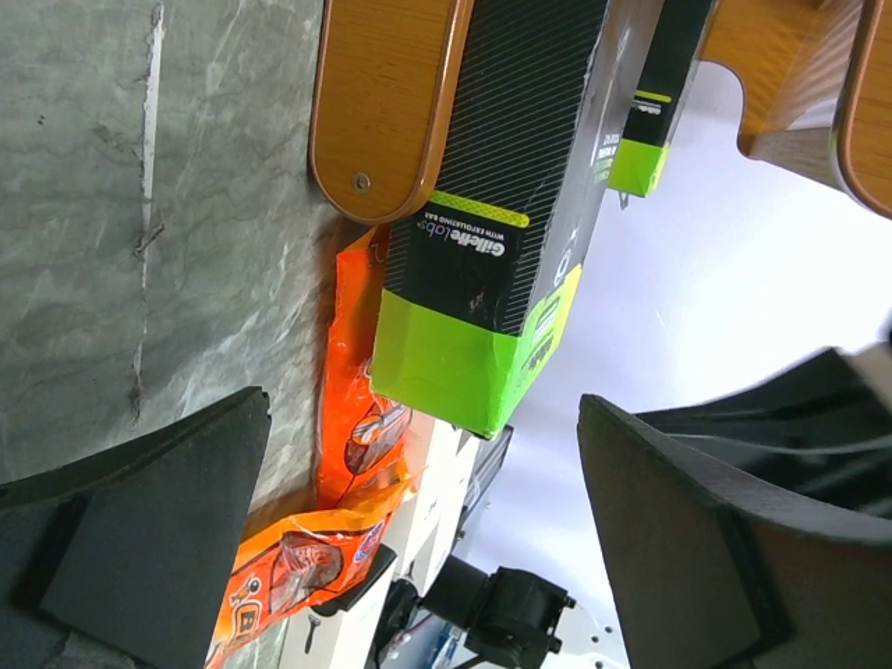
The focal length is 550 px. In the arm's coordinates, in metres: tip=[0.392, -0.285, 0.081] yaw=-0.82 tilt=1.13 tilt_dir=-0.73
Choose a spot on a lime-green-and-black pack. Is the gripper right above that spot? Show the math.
Lime-green-and-black pack: pixel (484, 265)
Spot straight below the gripper: (229, 325)
Error right in the picture ≈ 0.048 m
Error up in the picture ≈ 0.012 m
Picture right, in the arm's axes = (cos(yaw), sin(yaw)) = (cos(-0.82), sin(-0.82)) = (0.682, -0.731)
Picture up, in the arm's axes = (-sin(yaw), cos(yaw)) = (0.731, 0.682)
Move = error right · picture right + error up · picture up = 0.048 · (0.682, -0.731) + 0.012 · (0.731, 0.682) = (0.042, -0.027) m
Goal = tip + move = (0.392, -0.285) + (0.042, -0.027) = (0.434, -0.312) m
Length of the move = √(0.042² + (-0.027)²) = 0.050 m
Lined up (within 0.02 m)? 0.050 ≥ 0.02, so no
